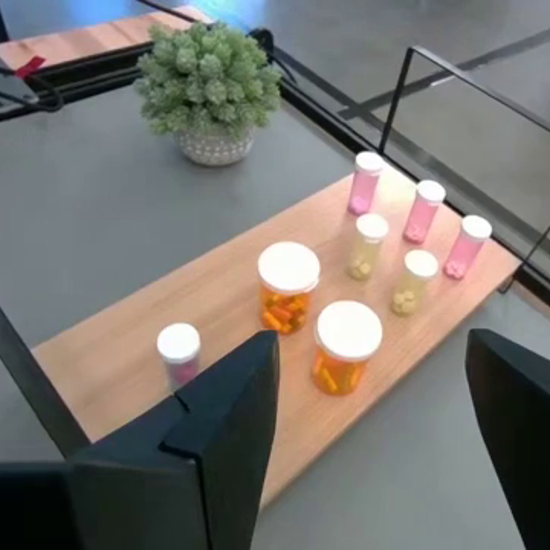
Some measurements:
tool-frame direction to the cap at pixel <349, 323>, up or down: Down.
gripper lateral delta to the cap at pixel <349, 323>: 0.4 centimetres left.
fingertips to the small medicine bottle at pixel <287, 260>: 25.8 centimetres.
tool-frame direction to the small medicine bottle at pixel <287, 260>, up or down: Down.
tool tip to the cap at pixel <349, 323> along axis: 21.1 centimetres.
